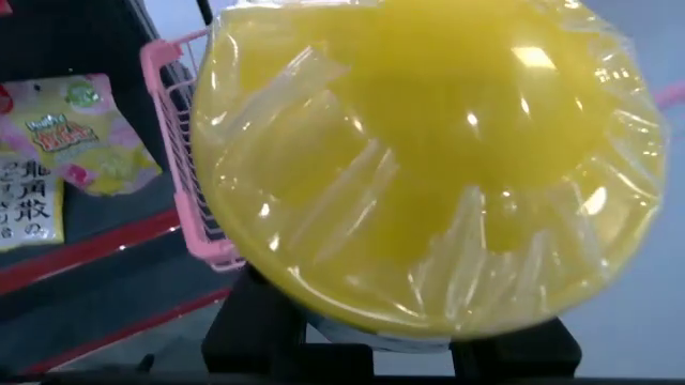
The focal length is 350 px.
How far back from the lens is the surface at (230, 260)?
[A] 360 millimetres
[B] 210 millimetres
A
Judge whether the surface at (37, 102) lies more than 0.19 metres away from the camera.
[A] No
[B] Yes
B
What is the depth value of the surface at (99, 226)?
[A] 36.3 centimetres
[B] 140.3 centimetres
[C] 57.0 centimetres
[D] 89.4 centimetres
C
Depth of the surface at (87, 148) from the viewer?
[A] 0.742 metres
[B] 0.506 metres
B
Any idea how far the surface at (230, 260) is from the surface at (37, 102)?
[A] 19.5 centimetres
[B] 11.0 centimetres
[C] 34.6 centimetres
C
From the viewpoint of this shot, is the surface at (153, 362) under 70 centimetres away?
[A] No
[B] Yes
A
